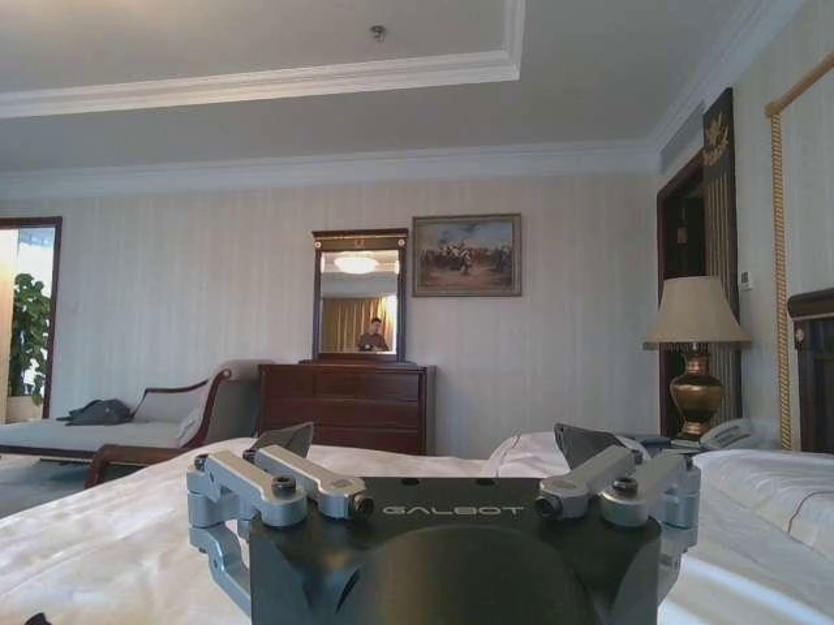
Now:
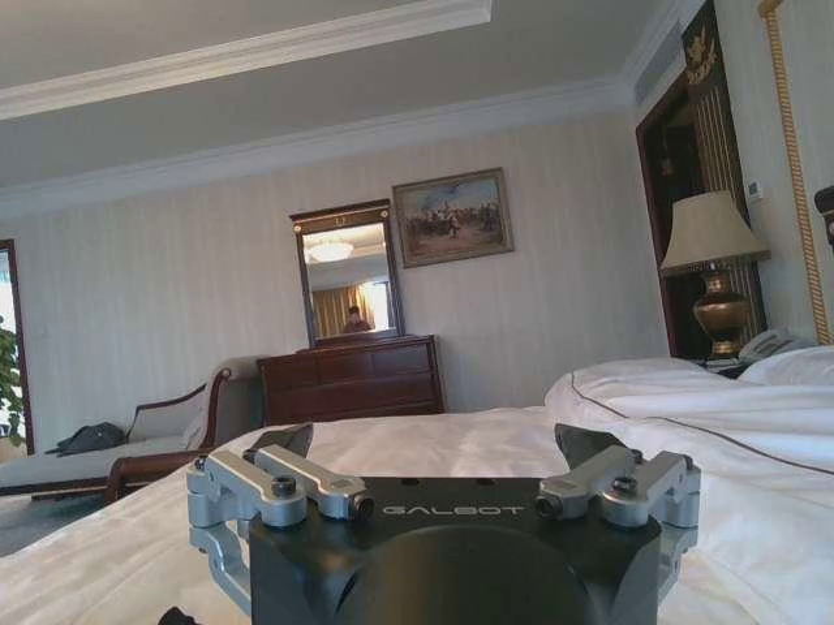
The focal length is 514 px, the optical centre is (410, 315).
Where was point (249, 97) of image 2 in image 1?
[287, 119]
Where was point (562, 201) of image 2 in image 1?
[574, 254]
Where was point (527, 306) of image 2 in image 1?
[525, 351]
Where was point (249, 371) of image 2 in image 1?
[249, 375]
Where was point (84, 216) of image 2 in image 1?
[126, 205]
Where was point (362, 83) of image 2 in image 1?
[394, 119]
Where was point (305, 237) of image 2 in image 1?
[324, 254]
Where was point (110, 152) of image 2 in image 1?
[157, 151]
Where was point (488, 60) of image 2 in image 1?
[516, 112]
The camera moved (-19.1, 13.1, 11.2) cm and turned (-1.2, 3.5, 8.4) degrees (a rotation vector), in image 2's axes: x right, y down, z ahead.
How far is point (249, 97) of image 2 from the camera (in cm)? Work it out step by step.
In image 1: (287, 119)
Lens distortion: small
With the camera's turn undone = (287, 119) rotated by (1.2, -3.5, -8.4) degrees = (223, 126)
Disparity in y = 126 - 97 = 29 px
Pixels from centre = 126 - 315 = -189 px
Depth = (focal length · move down - pixels from centre · move ahead) / disparity = (514 · 13.1 - (-189) · 11.2) / 29 = (6733.4 - (-2116.8)) / 29 = 8850.2 / 29 = 305.2 cm
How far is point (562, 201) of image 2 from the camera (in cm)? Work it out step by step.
In image 1: (574, 254)
Lens distortion: small
With the camera's turn undone = (574, 254) rotated by (1.2, -3.5, -8.4) degrees = (529, 223)
Disparity in x = 529 - 562 = -33 px
Pixels from centre = 529 - 410 = 119 px
Depth = (focal length · move right - pixels from centre · move ahead) / disparity = (514 · (-19.1) - 119 · 11.2) / (-33) = (-9817.4 - 1332.8) / (-33) = -11150.2 / (-33) = 337.9 cm
